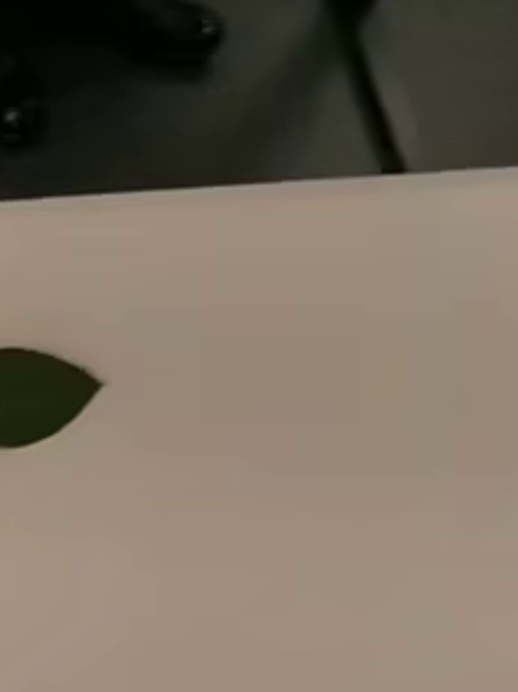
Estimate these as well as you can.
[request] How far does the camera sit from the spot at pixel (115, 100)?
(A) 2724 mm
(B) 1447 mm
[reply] (B) 1447 mm
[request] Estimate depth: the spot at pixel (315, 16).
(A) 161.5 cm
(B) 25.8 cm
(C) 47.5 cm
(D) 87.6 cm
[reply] (A) 161.5 cm
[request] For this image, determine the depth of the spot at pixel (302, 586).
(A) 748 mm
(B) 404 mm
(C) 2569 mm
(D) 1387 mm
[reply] (B) 404 mm
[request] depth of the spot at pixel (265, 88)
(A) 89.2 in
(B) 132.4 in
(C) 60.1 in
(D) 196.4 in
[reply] (C) 60.1 in
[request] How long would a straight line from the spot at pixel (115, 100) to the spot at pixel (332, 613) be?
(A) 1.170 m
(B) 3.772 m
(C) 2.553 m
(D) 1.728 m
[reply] (A) 1.170 m
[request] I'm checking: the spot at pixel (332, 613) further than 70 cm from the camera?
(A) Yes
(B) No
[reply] (B) No
